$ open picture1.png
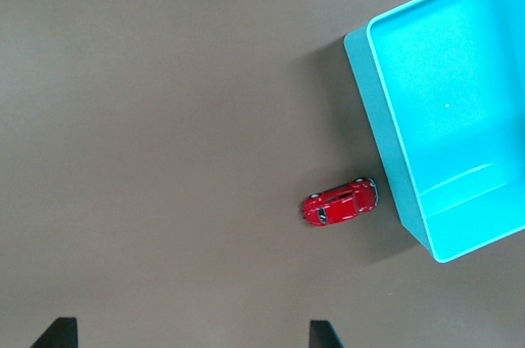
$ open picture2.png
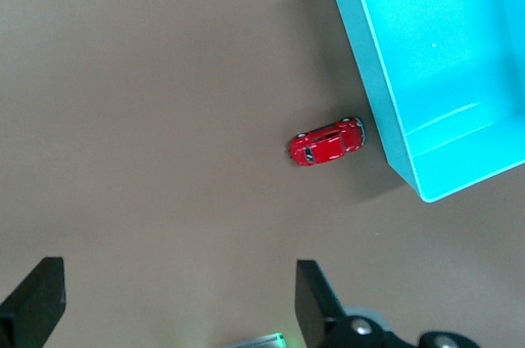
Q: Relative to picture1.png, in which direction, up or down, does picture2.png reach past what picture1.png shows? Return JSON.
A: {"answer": "down"}
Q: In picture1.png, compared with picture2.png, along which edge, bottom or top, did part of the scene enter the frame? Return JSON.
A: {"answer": "top"}
